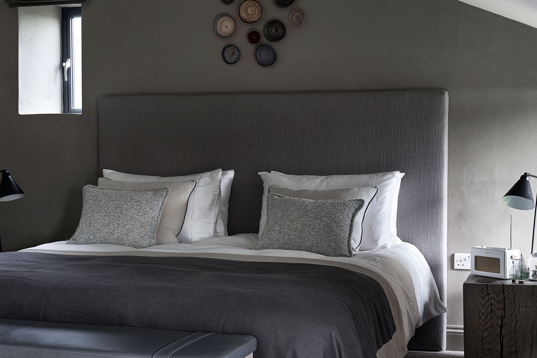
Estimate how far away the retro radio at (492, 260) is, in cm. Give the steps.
Edges: (470, 252), (520, 257)
Actual size ≈ 26.7 cm
Apparent size = √((520 - 470)² + (257 - 252)²) = 50 px
Focal length ≈ 600 px
Distance = focal length · actual size / apparent size = 600 · 26.7 / 50 = 320.4 cm
